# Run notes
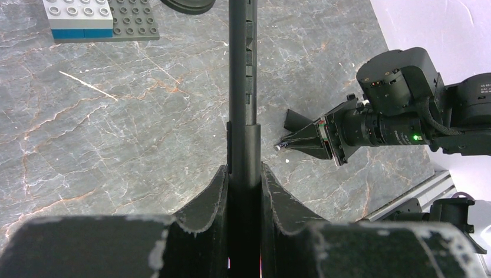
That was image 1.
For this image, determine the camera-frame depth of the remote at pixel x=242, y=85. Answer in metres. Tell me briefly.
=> The camera is 0.098 metres from the remote at pixel x=242, y=85.
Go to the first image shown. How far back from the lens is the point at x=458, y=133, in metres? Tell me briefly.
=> Depth: 0.254 metres.
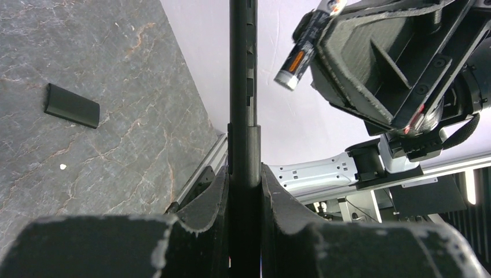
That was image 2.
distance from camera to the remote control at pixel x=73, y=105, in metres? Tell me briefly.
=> Estimated at 0.309 metres.
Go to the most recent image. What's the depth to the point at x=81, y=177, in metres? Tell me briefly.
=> The depth is 0.300 metres.
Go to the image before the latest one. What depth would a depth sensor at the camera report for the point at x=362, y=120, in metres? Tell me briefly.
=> Depth: 0.339 metres.
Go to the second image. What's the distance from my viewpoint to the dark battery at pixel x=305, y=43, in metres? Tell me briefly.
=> 0.101 metres.
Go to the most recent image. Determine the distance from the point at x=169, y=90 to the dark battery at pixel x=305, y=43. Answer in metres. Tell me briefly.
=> I'd say 0.503 metres.
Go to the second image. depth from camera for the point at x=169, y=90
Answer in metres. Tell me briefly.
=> Maybe 0.557 metres.
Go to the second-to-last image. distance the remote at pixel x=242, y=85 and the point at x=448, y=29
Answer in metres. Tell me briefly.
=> Estimated: 0.771 metres.
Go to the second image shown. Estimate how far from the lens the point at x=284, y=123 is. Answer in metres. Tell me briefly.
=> Roughly 0.770 metres.
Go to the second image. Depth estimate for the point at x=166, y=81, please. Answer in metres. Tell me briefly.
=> I'd estimate 0.554 metres.
